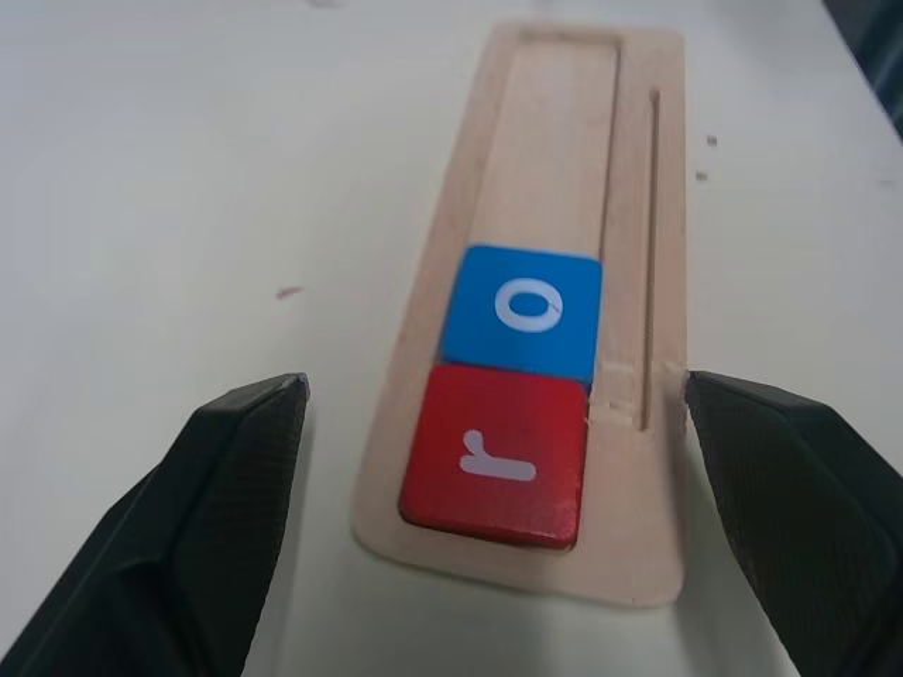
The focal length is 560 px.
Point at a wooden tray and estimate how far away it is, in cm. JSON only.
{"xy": [624, 282], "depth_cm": 12.6}
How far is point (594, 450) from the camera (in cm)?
10.4
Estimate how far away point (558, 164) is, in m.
0.150
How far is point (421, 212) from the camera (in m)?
0.145
